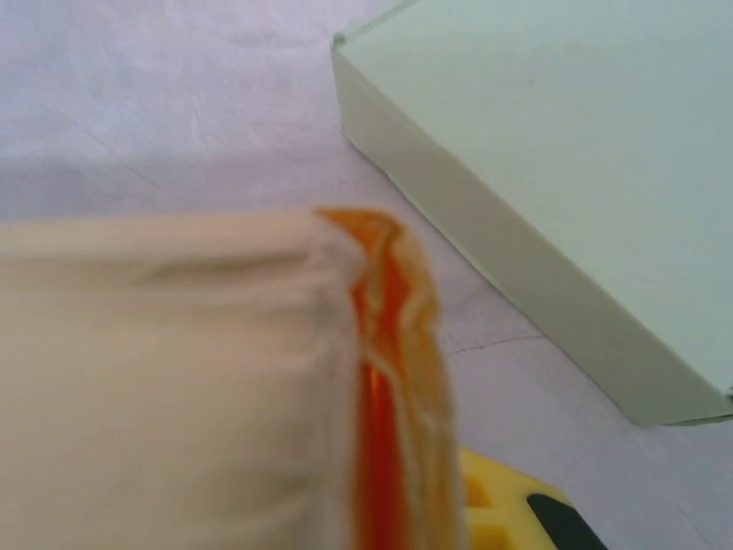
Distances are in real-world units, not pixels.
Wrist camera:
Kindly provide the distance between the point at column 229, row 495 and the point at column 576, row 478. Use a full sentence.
Between the point at column 229, row 495 and the point at column 576, row 478, the distance is 4.1 inches.
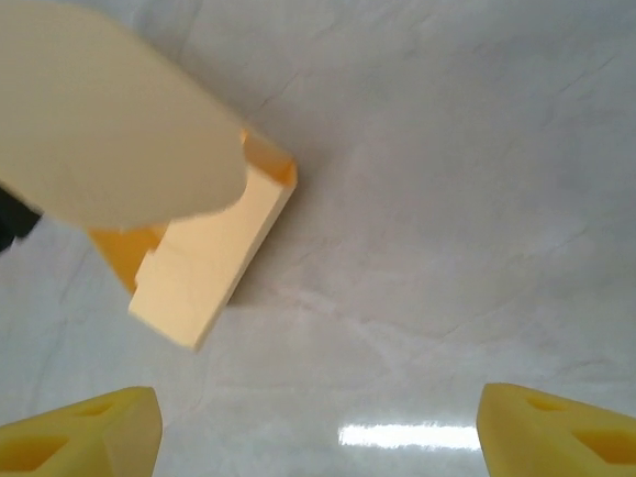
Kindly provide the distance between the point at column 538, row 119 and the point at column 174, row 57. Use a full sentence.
Between the point at column 538, row 119 and the point at column 174, row 57, the distance is 8.4 inches.
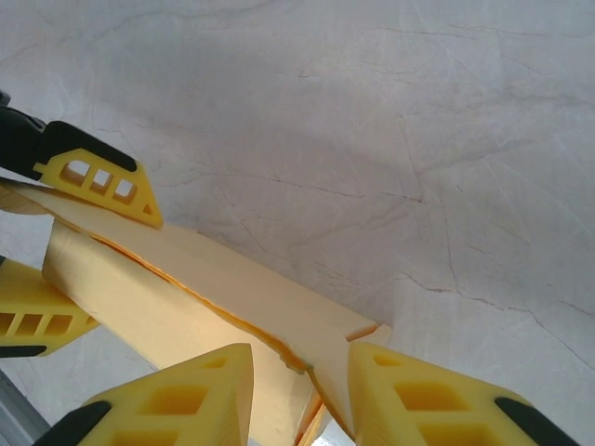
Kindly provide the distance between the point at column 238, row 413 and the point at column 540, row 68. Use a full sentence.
Between the point at column 238, row 413 and the point at column 540, row 68, the distance is 9.7 inches.
